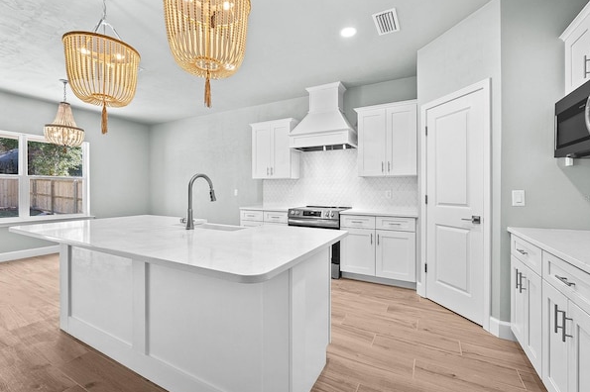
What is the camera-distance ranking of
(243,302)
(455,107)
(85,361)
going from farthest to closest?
(455,107) → (85,361) → (243,302)

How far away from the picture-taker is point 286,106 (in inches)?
192

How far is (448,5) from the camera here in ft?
7.93

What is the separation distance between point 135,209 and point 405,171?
603 centimetres

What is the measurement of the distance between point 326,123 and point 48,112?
5.05 meters

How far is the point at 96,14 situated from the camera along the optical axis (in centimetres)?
255

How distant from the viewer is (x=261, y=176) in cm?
473

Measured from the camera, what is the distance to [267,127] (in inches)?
182

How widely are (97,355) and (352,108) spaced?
4.10m

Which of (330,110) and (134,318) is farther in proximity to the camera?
(330,110)

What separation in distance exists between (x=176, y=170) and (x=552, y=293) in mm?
6520

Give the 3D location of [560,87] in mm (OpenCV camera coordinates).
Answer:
(2008, -819, 2026)

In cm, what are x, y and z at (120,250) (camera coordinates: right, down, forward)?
(-89, 28, 141)

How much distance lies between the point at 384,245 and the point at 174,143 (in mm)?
5218

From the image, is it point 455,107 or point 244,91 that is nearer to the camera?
point 455,107

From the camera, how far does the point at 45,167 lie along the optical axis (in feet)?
16.9

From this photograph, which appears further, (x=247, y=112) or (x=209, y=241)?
(x=247, y=112)

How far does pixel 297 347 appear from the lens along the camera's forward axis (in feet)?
4.49

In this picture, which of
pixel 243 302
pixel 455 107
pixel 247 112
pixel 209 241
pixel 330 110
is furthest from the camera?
pixel 247 112

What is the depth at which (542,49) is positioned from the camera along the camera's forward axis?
2081 millimetres

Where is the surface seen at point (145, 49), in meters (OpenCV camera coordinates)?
(-1.72, -1.69, 3.22)

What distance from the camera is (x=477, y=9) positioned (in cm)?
243

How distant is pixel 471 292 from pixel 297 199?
2.87 metres
